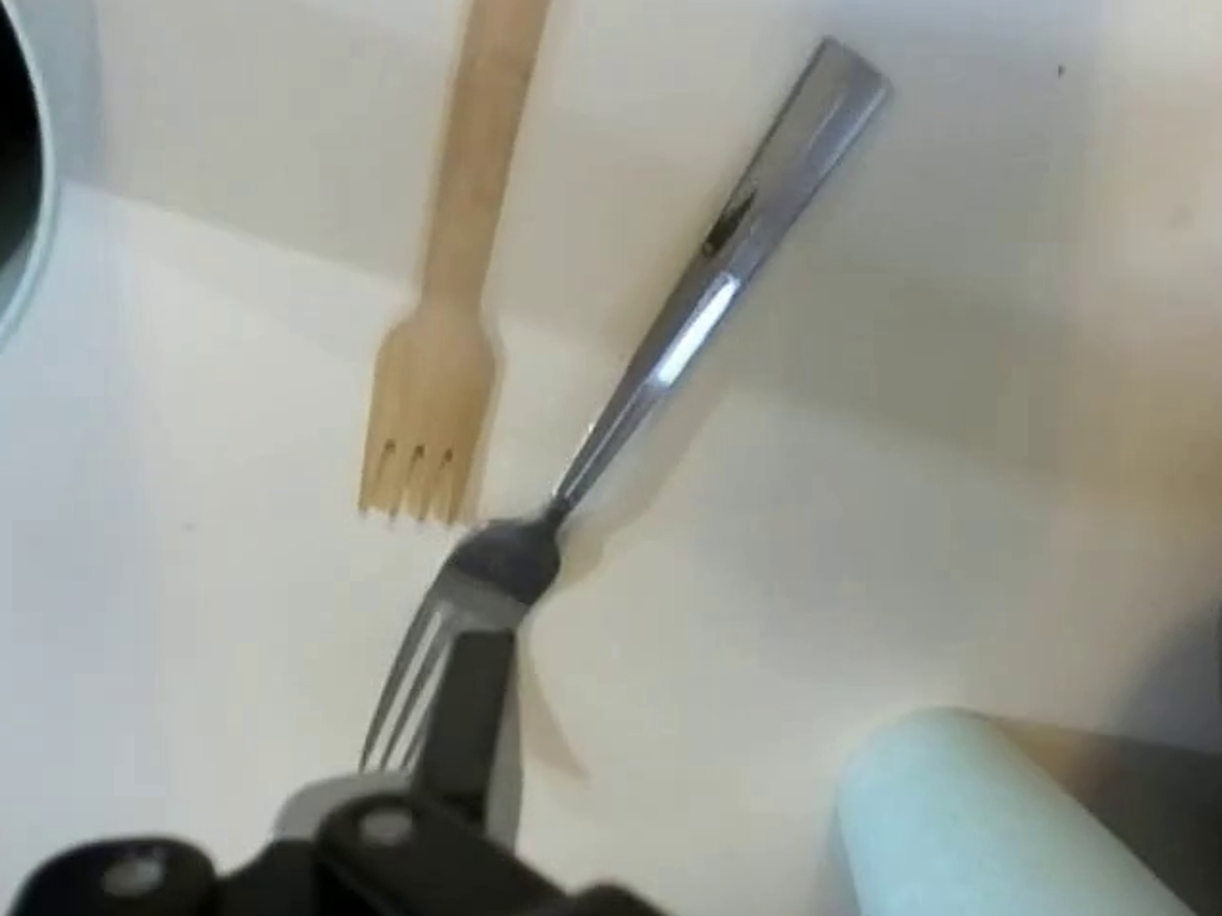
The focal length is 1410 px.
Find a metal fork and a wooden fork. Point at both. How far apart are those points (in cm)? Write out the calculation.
Metal fork: pixel (495, 578), depth ≈ 34.8 cm
Wooden fork: pixel (435, 372), depth ≈ 32.7 cm
Difference across the image ≈ 5.0 cm
Depth difference = 34.8 - 32.7 = 2.1 cm
Total distance = √(difference across the image² + depth difference²) = √(5.0² + 2.1²) = 5.4 cm
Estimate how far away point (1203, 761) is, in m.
0.421
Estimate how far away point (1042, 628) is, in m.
0.390
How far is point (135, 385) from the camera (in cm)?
31.7
